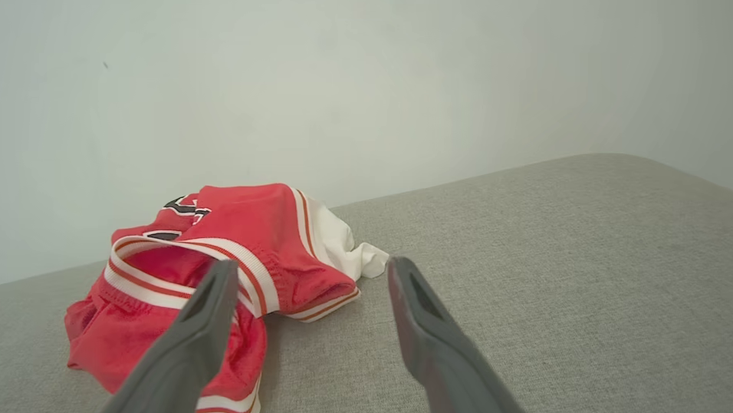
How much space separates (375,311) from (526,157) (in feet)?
1.551

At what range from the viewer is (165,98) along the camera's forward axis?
57.6cm

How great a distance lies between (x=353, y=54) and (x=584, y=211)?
0.382m

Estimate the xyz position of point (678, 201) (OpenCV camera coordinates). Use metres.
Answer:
(0.275, -0.003, 0.353)

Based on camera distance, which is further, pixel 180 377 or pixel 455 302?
pixel 455 302

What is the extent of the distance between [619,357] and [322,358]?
0.561 feet

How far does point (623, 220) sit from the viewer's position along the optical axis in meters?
0.331

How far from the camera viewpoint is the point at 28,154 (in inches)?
23.06

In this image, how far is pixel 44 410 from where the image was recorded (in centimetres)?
22.8

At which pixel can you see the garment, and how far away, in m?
[264,224], 0.240 m

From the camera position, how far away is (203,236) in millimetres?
226

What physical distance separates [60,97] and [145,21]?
0.622 ft

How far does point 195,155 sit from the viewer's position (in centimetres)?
60.7

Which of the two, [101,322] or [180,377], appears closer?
[180,377]

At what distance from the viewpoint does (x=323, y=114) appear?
0.601m

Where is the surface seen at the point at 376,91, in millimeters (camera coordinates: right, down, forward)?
(15, -171, 597)

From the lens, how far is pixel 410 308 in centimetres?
8.9
